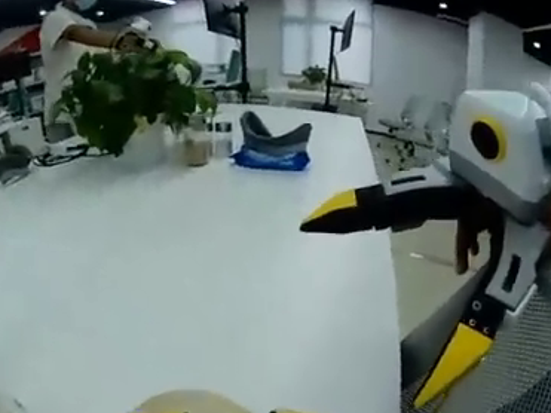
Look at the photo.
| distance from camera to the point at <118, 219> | 47.8cm |
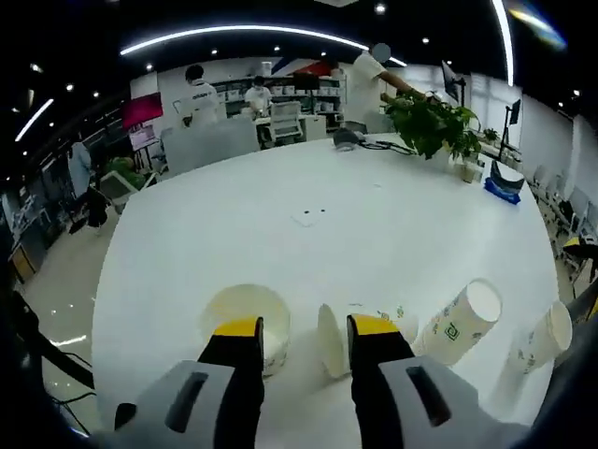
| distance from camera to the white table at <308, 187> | 50.5cm |
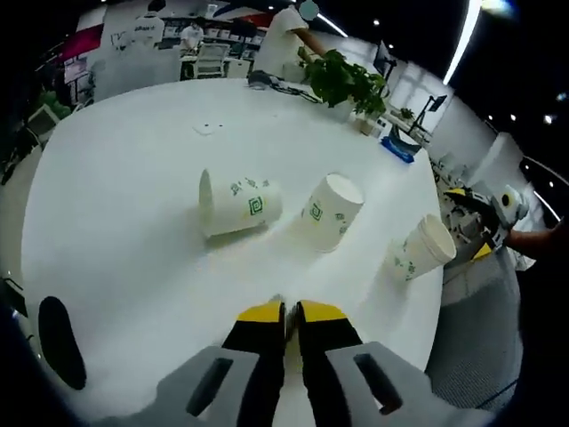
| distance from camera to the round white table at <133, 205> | 18.9cm |
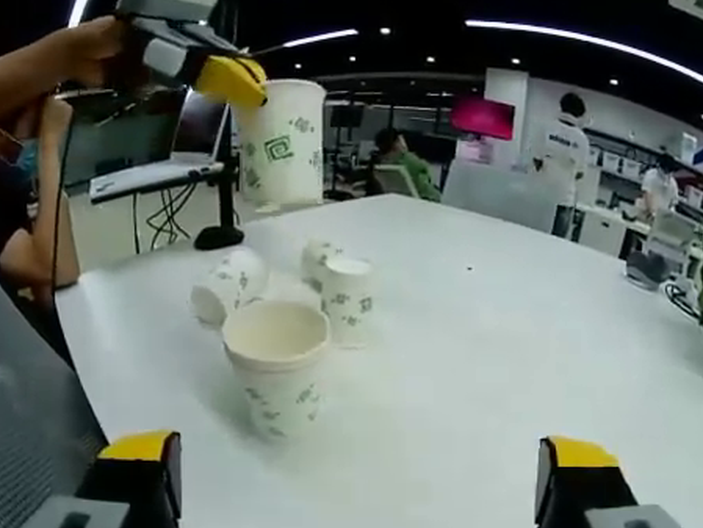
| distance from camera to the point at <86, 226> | 285.7cm |
